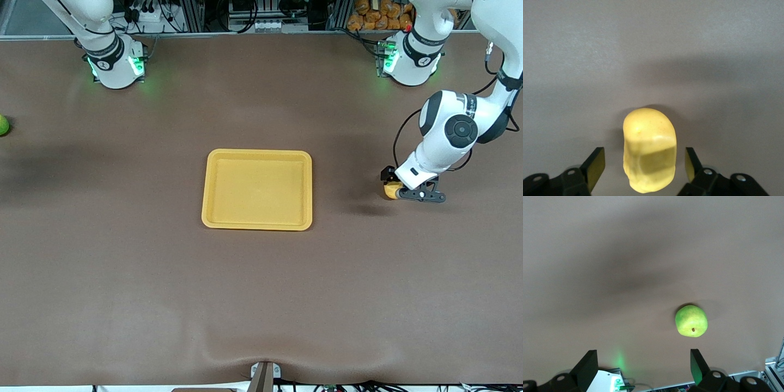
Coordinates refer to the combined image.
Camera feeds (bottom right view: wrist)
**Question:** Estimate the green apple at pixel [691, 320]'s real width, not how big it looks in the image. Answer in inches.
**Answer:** 3.1 in

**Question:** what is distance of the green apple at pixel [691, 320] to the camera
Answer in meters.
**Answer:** 0.374 m

